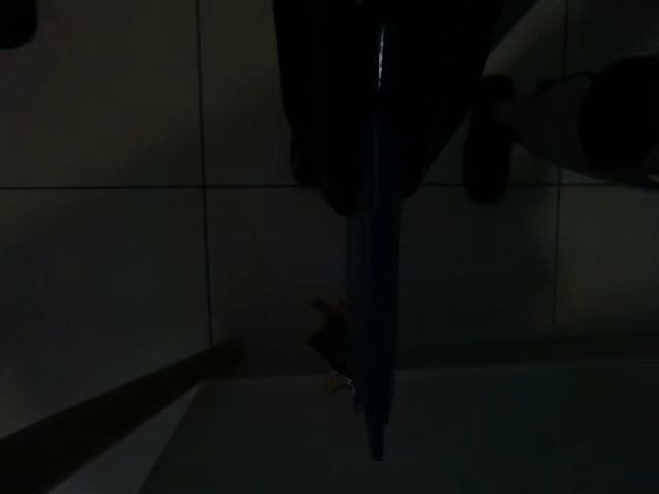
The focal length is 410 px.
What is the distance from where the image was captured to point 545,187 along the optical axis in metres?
0.662

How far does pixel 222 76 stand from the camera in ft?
2.015

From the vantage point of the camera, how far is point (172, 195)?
2.063ft

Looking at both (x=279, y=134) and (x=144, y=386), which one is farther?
(x=279, y=134)

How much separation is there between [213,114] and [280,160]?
0.400ft

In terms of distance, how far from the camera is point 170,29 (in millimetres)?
599

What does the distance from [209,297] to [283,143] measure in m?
0.270

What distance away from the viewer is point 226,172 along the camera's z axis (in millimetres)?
629

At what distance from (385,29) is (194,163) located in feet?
2.004

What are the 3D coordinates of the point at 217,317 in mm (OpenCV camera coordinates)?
(-180, 101, 655)

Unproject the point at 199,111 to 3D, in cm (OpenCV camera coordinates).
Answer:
(-19.7, -21.6, 61.3)

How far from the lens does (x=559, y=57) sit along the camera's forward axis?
25.17 inches

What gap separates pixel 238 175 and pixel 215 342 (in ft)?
0.883

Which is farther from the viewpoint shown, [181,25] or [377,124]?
[181,25]

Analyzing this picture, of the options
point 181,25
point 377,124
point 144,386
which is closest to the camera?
point 377,124

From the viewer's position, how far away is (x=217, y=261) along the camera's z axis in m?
0.646

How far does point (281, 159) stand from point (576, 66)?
49.0 centimetres

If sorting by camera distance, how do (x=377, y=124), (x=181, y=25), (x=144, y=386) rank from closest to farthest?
(x=377, y=124), (x=144, y=386), (x=181, y=25)

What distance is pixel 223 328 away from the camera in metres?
0.656

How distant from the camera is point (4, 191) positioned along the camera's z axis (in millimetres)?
625

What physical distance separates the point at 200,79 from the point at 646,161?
1.871ft

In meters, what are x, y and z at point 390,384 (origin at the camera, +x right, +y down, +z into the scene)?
(0.012, 0.025, 0.077)
